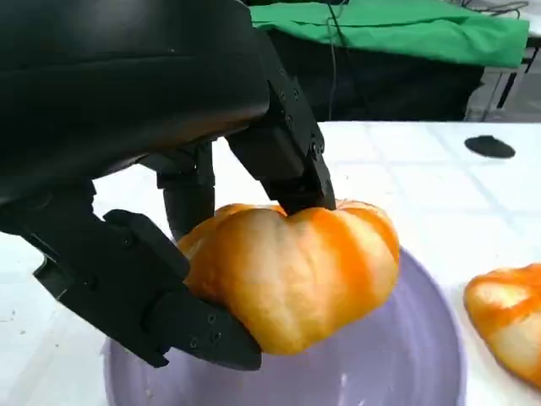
Of the pair the surface at (342, 90) and the surface at (357, 173), the one farther out is the surface at (342, 90).
Looking through the camera, the surface at (410, 108) is about 25 inches away.
Along the camera's viewing axis, the surface at (225, 155) is 16 inches out.
